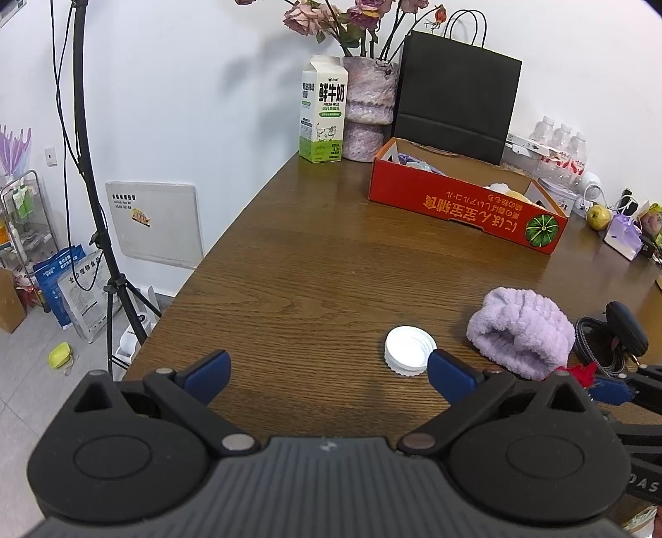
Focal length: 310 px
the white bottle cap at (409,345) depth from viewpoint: 0.223 metres
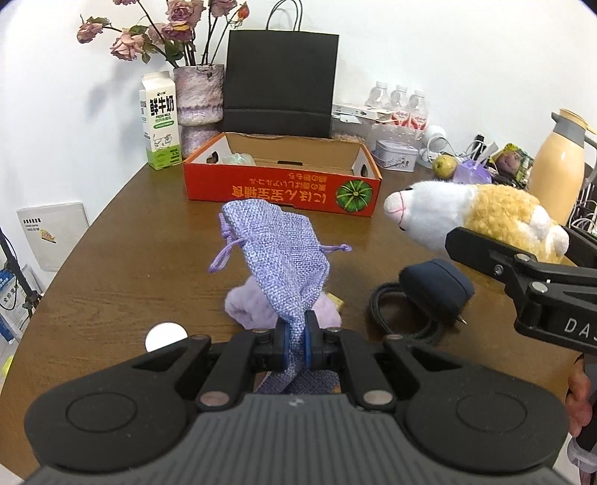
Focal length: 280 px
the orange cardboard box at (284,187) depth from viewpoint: 0.433 metres
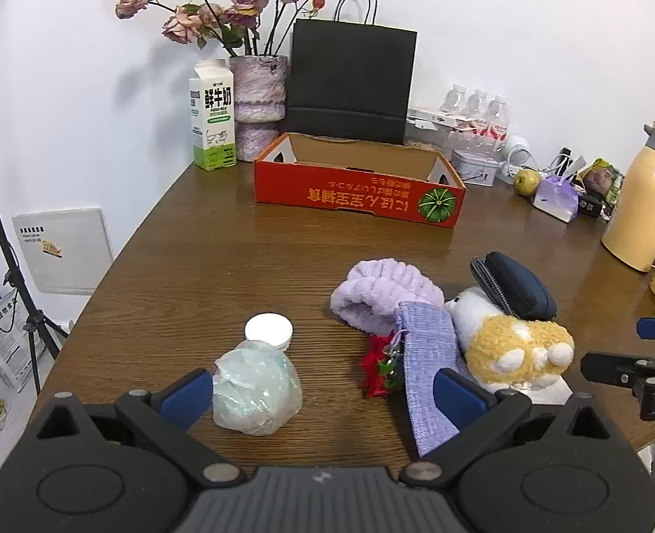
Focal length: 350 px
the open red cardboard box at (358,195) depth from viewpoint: 0.513 metres
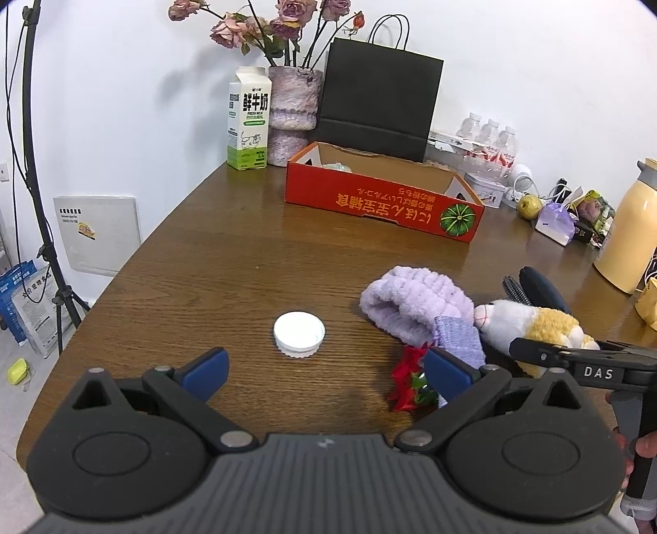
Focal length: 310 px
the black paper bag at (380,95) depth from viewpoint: 0.586 metres
